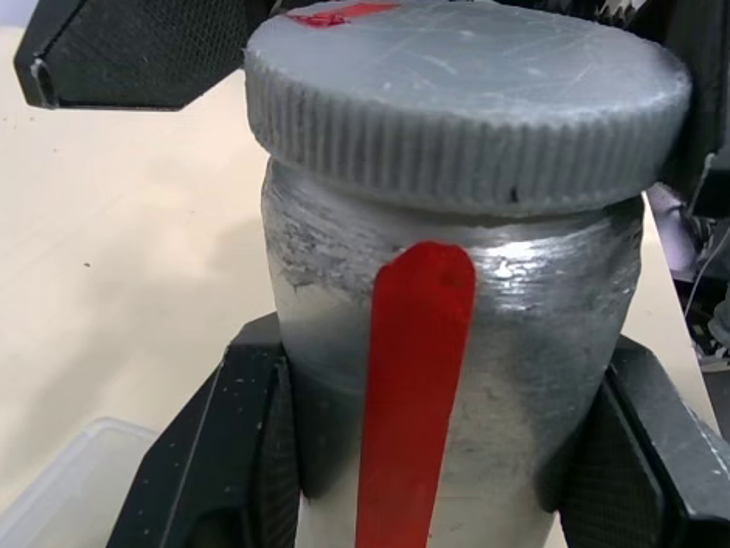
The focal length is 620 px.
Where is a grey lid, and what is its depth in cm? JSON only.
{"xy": [421, 103], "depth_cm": 5.3}
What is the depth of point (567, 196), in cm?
5.6
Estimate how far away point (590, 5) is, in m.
0.127
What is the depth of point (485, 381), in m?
0.062
